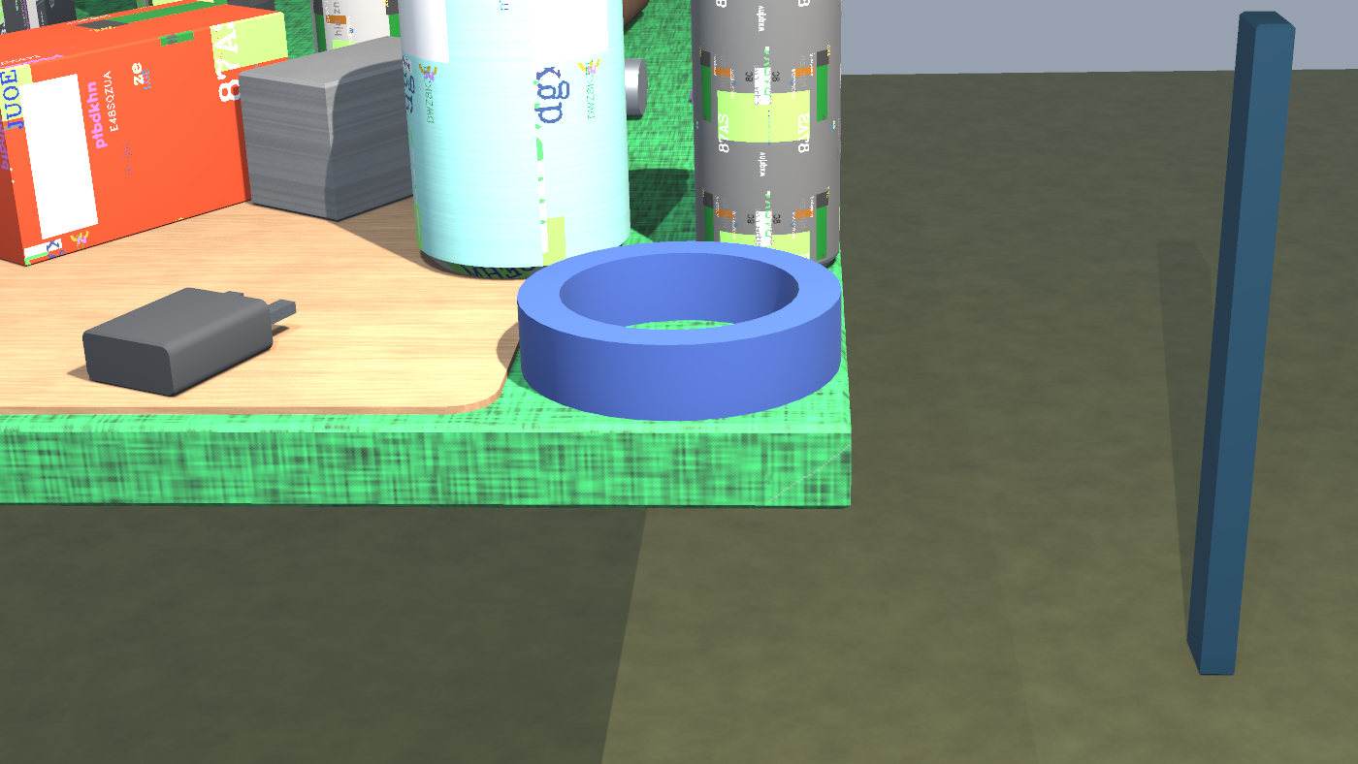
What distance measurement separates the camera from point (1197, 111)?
15.659 ft

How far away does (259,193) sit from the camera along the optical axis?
2.531 feet

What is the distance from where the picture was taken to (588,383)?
22.06 inches

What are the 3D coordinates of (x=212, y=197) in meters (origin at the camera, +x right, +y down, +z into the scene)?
(-0.190, -0.075, 0.767)

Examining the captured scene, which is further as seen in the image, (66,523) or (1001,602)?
(66,523)

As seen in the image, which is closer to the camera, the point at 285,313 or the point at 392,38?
the point at 285,313

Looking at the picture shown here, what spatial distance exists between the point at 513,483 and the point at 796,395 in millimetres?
89

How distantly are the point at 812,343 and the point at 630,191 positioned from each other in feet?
0.794

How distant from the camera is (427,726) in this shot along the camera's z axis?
83.99 inches

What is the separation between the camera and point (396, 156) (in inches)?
30.28

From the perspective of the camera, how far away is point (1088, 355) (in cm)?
318.0

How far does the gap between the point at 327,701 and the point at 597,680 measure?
0.315 m

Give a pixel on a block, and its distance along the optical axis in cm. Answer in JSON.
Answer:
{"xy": [329, 131], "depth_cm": 73.6}

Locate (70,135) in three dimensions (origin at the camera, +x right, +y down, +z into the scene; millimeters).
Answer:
(-229, -93, 708)

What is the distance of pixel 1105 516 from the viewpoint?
2.599 m

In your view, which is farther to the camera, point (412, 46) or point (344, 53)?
point (344, 53)

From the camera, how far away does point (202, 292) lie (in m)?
0.617

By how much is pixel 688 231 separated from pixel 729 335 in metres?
0.189
